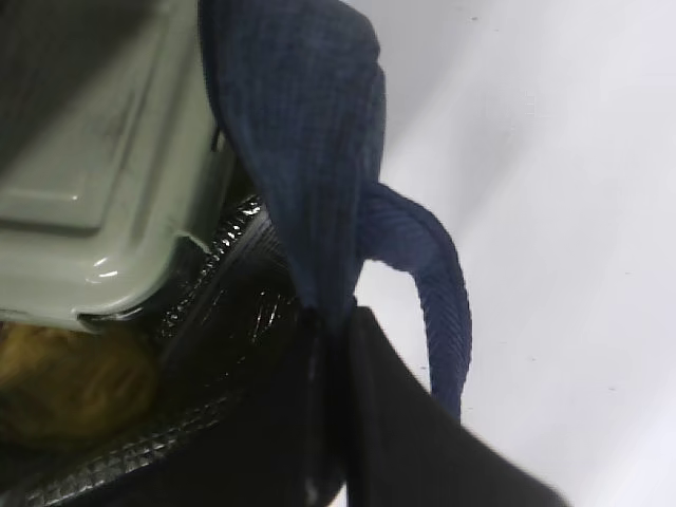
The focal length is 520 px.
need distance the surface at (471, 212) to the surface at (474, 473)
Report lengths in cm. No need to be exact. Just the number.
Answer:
25
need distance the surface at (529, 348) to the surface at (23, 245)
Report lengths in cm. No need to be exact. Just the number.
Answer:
27
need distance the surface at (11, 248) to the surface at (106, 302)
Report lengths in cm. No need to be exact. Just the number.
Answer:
5
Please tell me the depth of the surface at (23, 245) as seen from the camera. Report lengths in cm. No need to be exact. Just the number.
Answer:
22
